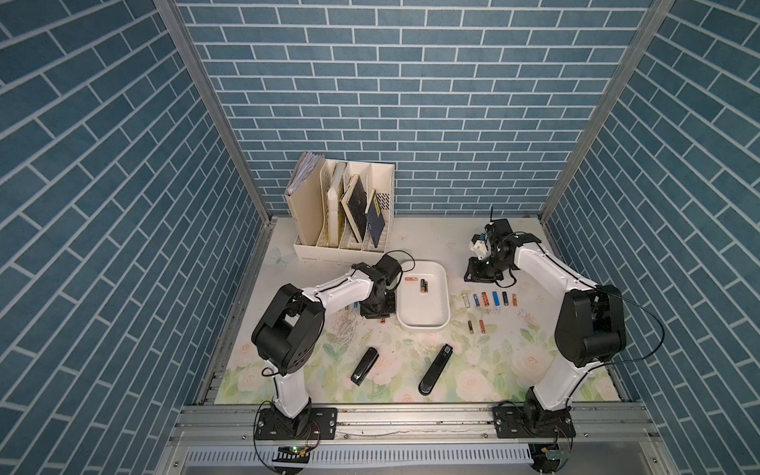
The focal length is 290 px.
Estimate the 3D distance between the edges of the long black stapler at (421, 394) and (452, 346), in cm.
15.5
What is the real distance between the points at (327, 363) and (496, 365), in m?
0.498
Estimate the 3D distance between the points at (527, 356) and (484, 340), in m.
0.128
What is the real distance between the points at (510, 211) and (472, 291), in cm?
46.0
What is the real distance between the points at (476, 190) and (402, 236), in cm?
35.0
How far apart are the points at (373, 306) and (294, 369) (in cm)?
31.4
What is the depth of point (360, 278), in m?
0.647
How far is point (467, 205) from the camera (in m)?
1.233
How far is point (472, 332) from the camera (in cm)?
91.3
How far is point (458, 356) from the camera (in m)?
0.868
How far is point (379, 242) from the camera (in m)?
1.144
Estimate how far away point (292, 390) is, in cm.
58.0
